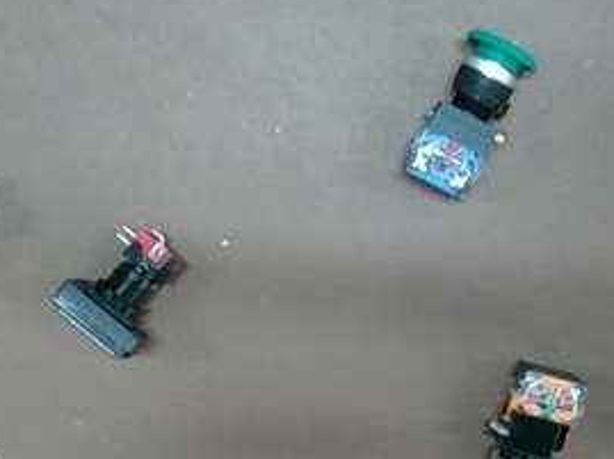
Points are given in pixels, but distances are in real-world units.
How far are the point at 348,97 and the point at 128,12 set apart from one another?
12.1cm

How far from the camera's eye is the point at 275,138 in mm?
478

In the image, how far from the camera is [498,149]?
474 millimetres

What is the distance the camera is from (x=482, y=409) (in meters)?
0.484

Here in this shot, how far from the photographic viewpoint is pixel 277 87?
47.6 centimetres

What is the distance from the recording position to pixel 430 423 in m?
0.486

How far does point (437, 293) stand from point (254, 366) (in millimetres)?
108

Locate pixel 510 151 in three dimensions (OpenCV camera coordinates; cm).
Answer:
(10.7, -3.9, 47.4)

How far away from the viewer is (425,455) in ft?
1.599

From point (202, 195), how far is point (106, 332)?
0.089 m

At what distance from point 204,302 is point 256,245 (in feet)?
0.141

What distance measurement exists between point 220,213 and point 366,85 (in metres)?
0.102

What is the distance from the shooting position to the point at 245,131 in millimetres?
478

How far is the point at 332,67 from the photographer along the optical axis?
47.4 cm

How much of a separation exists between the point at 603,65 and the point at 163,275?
253 mm

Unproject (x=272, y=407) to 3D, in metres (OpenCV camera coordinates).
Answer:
(-0.019, 0.100, 0.488)

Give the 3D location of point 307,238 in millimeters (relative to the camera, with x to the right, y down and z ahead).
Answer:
(0, 6, 481)

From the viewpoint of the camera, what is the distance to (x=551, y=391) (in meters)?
0.456
